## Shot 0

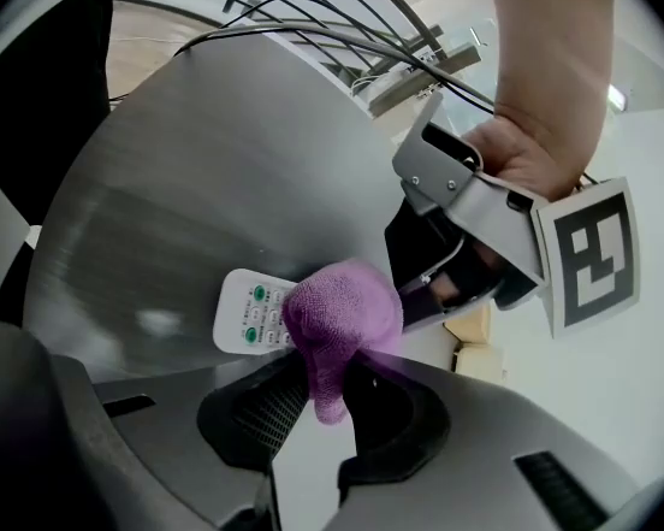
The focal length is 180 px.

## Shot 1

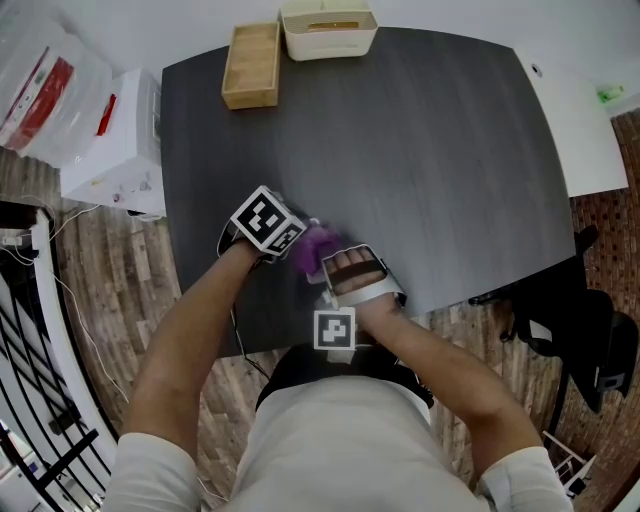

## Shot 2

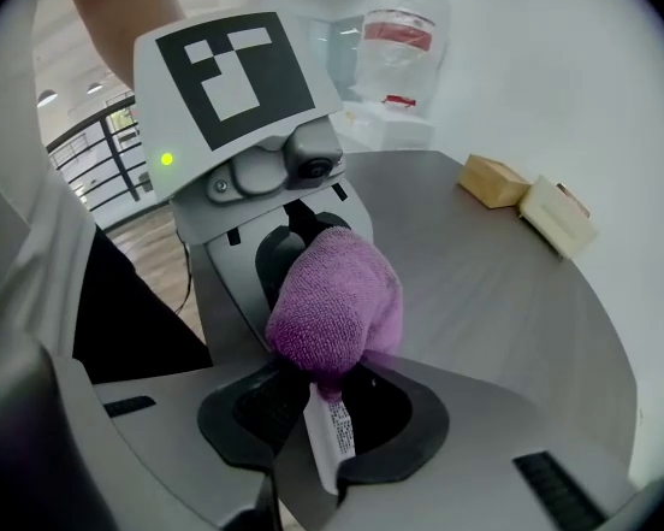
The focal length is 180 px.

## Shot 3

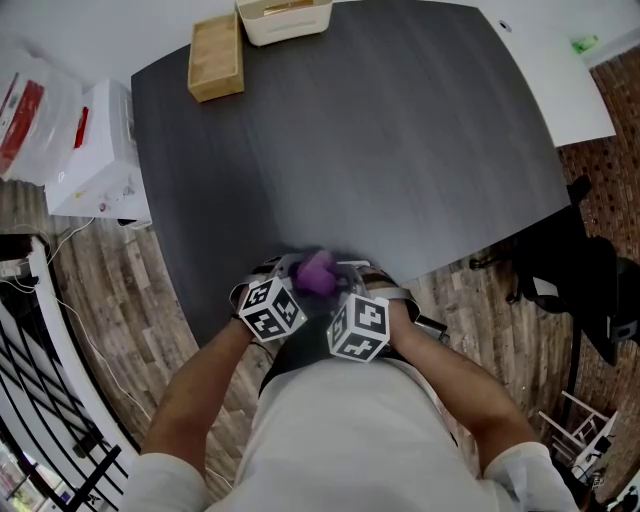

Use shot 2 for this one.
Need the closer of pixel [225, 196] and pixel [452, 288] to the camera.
Pixel [225, 196]

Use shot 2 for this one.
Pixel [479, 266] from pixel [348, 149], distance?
Approximately 21.4 inches

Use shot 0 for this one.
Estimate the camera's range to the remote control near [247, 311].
Approximately 4.6 inches

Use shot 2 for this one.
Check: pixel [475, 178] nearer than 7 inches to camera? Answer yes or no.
No

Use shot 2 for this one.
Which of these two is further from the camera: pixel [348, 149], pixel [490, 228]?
Pixel [348, 149]

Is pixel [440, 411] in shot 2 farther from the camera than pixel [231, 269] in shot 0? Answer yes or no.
No

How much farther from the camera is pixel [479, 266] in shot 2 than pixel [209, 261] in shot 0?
4.5 inches

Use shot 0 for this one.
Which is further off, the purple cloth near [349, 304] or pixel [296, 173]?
Pixel [296, 173]

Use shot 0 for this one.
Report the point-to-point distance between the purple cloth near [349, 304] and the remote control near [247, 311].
Approximately 2.9 inches

